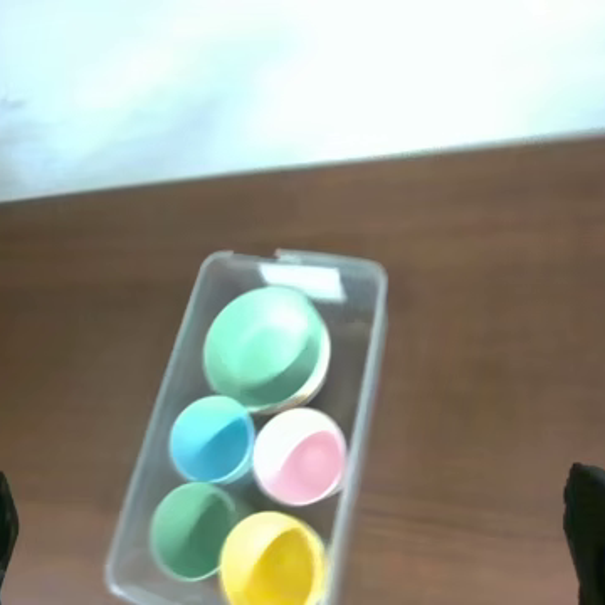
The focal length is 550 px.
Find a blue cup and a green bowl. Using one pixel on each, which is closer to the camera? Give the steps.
Blue cup: at (210, 437), depth ≈ 49.4 cm
Green bowl: at (268, 336), depth ≈ 55.8 cm
Compare the depths: 49.4 < 55.8
Closer to the camera: blue cup
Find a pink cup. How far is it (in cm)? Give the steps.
Pixel: (301, 447)
Edges: (299, 409), (299, 505)
Size in the image = 505 − 409 = 96 px
Actual size ≈ 7.5 cm
Depth = focal length × actual size / size in the image = 550 × 7.5 / 96 = 43.0 cm
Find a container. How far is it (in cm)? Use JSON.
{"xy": [338, 279], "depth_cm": 52.2}
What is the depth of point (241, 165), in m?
0.702
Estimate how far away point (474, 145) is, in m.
0.615
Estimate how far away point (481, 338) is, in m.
0.523
